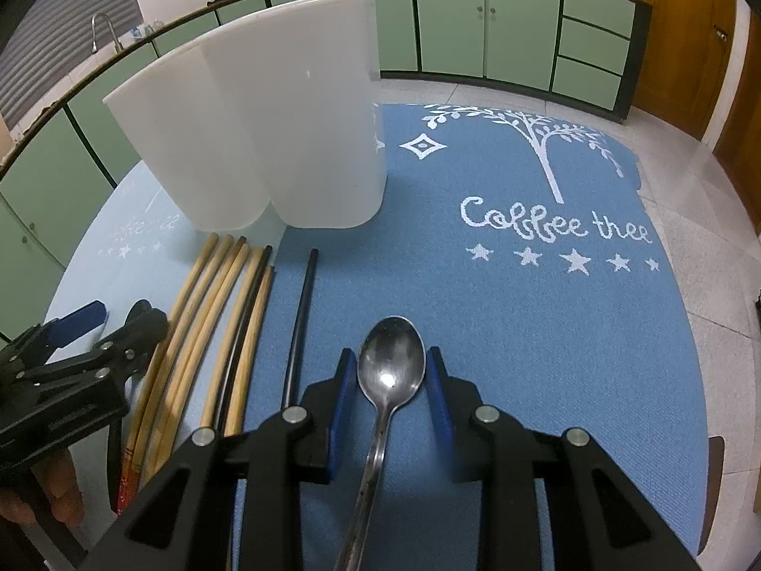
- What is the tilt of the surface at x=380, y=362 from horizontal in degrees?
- around 5 deg
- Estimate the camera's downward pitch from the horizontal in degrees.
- around 58 deg
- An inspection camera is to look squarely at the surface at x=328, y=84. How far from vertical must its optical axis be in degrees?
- around 85 deg
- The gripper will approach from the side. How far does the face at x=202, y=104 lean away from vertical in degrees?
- around 10 deg
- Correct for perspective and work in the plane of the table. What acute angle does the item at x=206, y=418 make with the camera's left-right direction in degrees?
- around 82 deg
